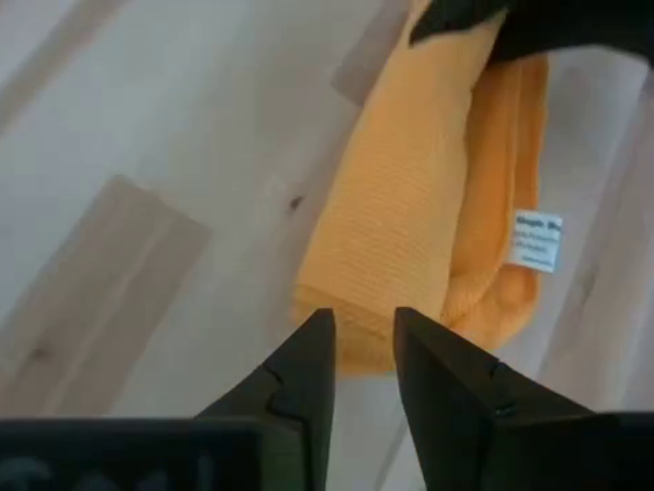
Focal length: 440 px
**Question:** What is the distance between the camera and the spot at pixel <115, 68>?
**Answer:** approx. 6 inches

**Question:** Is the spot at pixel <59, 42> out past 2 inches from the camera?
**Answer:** yes

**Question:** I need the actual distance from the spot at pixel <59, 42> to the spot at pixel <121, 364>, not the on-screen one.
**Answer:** approx. 4 inches

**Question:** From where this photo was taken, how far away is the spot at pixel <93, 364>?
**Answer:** approx. 5 inches

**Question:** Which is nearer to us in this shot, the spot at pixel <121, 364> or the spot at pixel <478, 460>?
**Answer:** the spot at pixel <478, 460>

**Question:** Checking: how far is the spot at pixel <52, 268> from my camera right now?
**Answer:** approx. 5 inches

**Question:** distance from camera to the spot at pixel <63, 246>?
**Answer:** approx. 5 inches

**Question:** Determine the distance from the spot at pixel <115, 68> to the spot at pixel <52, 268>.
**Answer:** approx. 3 inches

